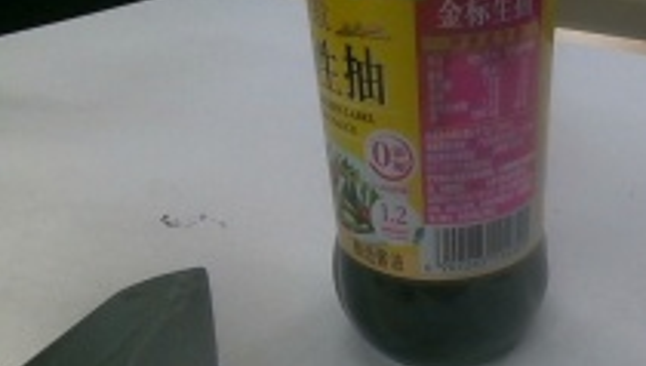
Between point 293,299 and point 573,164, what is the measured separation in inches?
5.85

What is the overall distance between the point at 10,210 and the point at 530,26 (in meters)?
0.250

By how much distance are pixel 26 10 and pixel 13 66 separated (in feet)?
0.834

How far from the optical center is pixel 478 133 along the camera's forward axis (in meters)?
0.152

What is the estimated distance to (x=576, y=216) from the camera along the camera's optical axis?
25.5cm

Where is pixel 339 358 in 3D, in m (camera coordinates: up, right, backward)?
(-0.053, 0.005, -0.202)

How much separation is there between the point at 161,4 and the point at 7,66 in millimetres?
172

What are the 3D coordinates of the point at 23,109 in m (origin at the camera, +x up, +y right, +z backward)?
(0.041, -0.170, -0.434)

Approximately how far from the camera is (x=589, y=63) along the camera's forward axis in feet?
1.357

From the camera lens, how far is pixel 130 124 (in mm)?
395

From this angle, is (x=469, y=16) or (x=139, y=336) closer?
(x=139, y=336)

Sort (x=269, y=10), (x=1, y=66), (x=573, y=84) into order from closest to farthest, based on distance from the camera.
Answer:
(x=573, y=84), (x=1, y=66), (x=269, y=10)

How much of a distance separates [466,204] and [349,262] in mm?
41

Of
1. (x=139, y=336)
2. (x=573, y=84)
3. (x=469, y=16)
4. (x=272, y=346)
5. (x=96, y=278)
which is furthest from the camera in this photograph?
(x=573, y=84)

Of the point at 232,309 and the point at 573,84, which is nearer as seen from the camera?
the point at 232,309

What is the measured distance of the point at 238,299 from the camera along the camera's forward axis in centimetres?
23.6

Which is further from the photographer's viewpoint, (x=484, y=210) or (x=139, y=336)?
(x=484, y=210)

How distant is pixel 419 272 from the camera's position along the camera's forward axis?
17.1cm

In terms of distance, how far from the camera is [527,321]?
186 mm

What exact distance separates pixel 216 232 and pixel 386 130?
0.139 metres

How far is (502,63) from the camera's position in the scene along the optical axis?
0.483ft

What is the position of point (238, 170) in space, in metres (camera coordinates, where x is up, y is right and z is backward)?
(0.005, -0.037, -0.328)

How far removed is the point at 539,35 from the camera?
15.1cm
